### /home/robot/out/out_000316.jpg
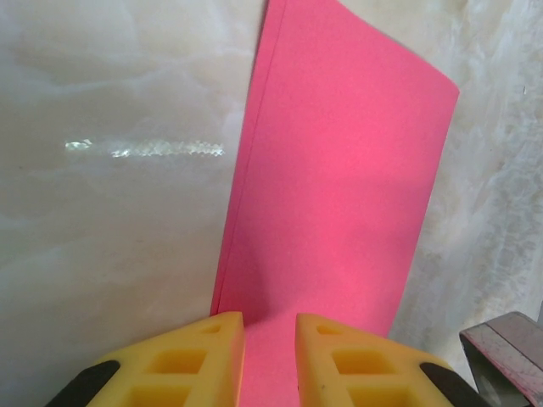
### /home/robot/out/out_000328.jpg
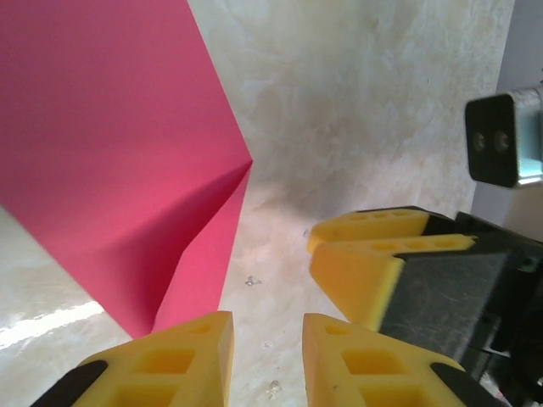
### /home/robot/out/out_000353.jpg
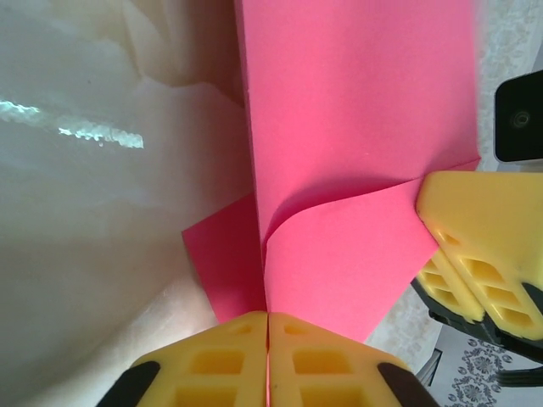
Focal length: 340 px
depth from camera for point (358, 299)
4.4 inches

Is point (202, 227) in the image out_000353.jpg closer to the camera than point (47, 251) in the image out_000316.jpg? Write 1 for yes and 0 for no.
0

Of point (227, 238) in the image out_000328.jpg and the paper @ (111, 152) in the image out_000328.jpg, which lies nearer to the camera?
The paper @ (111, 152) in the image out_000328.jpg

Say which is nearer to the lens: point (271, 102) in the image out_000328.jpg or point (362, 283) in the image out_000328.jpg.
Point (362, 283) in the image out_000328.jpg

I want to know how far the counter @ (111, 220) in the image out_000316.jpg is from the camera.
2.6 inches

